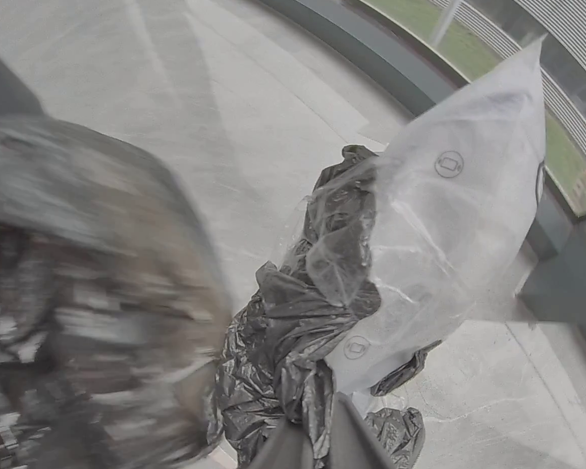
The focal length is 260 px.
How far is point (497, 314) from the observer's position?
30.6 centimetres

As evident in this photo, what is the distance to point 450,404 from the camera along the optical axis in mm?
282

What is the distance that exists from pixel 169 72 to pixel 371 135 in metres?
0.36

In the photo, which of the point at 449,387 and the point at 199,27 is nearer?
the point at 449,387

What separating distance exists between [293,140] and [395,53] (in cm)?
22.2

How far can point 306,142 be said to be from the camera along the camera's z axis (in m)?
0.37

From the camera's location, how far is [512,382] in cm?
28.2

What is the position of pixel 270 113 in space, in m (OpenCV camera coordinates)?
(-0.036, -0.182, 0.382)

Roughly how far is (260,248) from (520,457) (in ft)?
1.81

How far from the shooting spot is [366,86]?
1.291 ft

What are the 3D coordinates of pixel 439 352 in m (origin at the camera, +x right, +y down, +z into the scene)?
(0.197, 0.158, 0.300)

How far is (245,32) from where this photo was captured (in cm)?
42.8

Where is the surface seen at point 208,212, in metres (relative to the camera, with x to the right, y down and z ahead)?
(-0.113, -0.029, 0.347)

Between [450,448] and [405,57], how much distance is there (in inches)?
23.56

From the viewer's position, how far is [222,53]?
415 mm

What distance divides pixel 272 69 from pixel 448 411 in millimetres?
592

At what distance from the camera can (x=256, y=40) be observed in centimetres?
42.2

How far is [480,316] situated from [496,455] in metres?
0.24

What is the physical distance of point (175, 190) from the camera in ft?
1.10

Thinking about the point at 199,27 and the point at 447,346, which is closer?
the point at 447,346
